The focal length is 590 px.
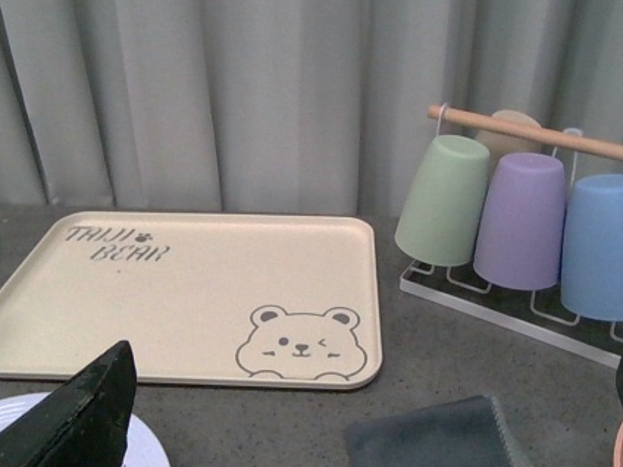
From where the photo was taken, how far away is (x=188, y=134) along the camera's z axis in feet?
2.279

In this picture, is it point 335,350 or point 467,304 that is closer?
point 335,350

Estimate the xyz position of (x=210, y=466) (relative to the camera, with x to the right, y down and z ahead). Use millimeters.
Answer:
(-72, 168, 424)

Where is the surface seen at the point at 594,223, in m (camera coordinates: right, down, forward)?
(0.225, -0.008, 0.461)

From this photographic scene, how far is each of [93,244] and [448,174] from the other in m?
0.417

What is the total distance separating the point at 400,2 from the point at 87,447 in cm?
62.9

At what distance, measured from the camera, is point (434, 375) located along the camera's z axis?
1.644ft

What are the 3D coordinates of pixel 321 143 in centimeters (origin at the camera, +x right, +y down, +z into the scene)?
(1.2, -10.7, 69.4)

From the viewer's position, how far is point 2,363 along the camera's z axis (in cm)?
51.7

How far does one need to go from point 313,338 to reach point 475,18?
0.400 metres

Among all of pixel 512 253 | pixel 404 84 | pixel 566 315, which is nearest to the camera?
pixel 512 253

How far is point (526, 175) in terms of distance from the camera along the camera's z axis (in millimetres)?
482

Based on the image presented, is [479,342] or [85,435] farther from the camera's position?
[479,342]

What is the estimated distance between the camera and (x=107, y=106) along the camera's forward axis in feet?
2.321

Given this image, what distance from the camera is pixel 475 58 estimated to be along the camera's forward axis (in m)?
0.676

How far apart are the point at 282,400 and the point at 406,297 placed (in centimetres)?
18.3

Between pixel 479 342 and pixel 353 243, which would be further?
pixel 353 243

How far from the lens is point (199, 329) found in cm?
55.2

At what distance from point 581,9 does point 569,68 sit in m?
0.066

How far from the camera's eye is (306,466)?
0.422 metres

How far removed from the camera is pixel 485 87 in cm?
68.4

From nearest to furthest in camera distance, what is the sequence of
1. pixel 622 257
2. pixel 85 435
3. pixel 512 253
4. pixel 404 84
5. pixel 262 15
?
pixel 85 435
pixel 622 257
pixel 512 253
pixel 262 15
pixel 404 84

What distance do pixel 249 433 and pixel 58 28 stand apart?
47.7cm
